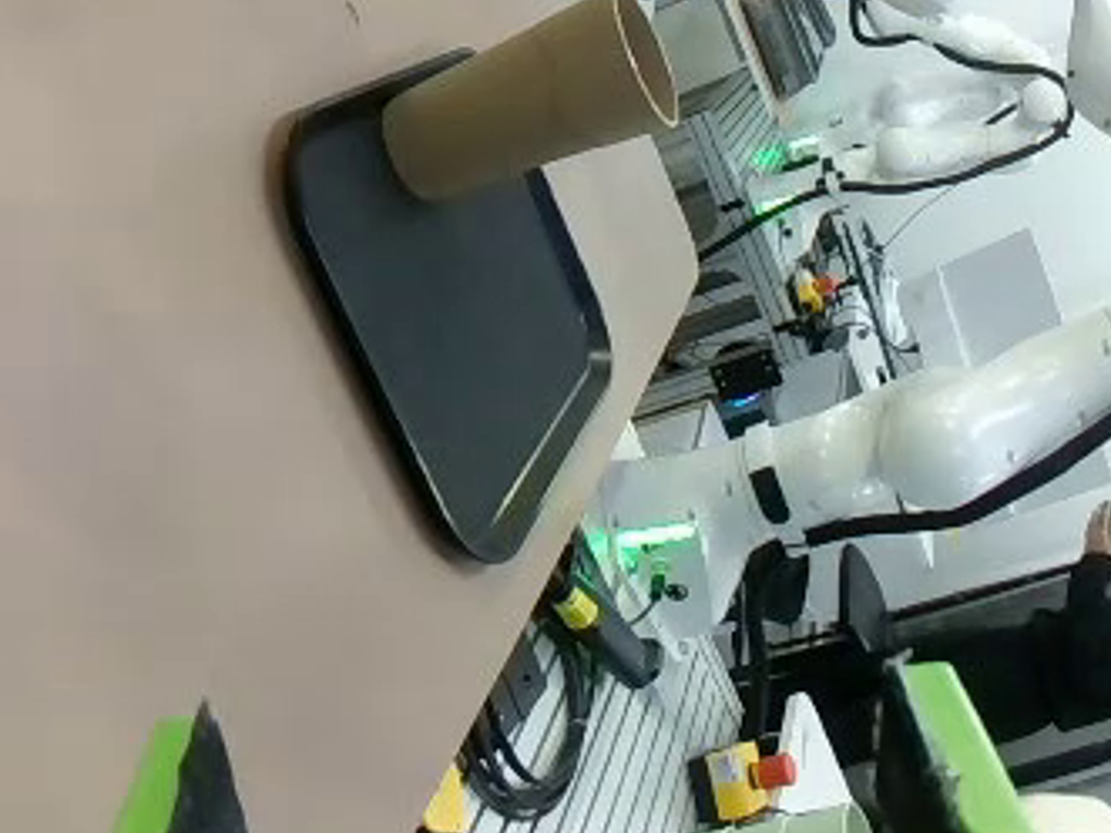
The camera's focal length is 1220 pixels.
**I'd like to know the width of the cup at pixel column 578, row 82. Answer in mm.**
My estimate is 71 mm.

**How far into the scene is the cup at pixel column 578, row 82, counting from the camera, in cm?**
The cup at pixel column 578, row 82 sits about 64.2 cm away.

